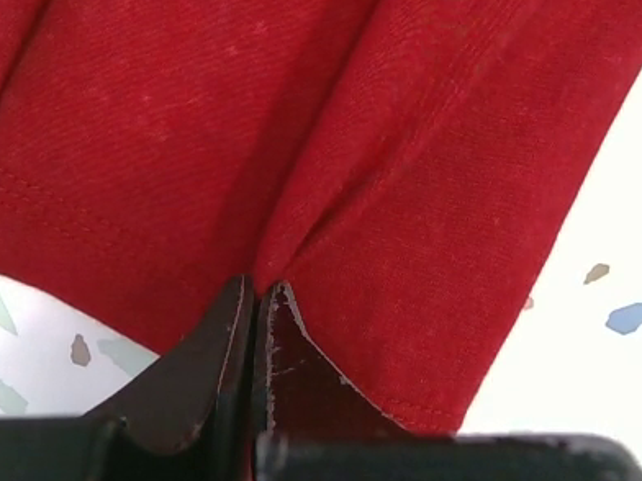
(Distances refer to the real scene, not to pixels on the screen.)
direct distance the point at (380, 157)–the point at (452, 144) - 1.9 centimeters
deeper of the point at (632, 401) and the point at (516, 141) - The point at (632, 401)
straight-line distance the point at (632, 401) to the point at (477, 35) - 11.7 centimeters
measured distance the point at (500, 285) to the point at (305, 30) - 8.2 centimeters
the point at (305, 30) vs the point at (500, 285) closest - The point at (305, 30)
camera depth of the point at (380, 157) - 15.7 centimeters
